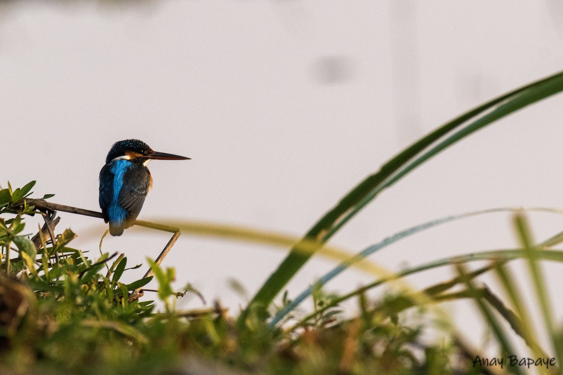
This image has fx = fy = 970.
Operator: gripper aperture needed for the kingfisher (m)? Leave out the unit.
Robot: 0.07
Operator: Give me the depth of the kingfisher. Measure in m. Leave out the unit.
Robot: 1.29
